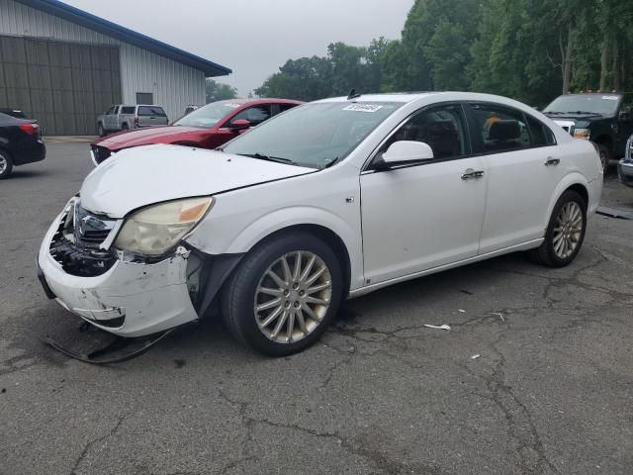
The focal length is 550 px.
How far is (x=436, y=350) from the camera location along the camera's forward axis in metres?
3.49

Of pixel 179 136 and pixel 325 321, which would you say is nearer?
pixel 325 321

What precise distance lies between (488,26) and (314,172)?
46522mm

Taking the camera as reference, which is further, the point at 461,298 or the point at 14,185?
the point at 14,185

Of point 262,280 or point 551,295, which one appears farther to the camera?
point 551,295

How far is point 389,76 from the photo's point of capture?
237ft

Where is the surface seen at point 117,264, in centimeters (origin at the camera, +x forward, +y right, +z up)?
(288, -105, -14)

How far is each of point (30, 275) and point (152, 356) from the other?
2130mm

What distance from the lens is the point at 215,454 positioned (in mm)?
2455

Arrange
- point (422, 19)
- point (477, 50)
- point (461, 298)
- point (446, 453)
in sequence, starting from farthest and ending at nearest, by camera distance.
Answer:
1. point (422, 19)
2. point (477, 50)
3. point (461, 298)
4. point (446, 453)

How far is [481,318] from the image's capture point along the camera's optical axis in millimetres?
4031

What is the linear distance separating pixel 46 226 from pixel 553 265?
5.81 meters

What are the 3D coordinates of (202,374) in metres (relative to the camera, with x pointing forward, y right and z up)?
(3.15, -0.66, -0.79)

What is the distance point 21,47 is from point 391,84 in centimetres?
5263

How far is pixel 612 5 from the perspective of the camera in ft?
55.0

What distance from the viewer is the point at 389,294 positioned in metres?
4.49

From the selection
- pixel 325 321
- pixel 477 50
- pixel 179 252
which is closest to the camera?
pixel 179 252

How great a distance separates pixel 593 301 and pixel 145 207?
3533 millimetres

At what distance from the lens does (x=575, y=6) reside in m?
18.2

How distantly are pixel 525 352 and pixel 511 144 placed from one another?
1.89 m

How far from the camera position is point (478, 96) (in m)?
4.49

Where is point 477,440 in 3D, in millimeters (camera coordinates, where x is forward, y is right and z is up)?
(2574, 755, -955)

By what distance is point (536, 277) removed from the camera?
4953 mm
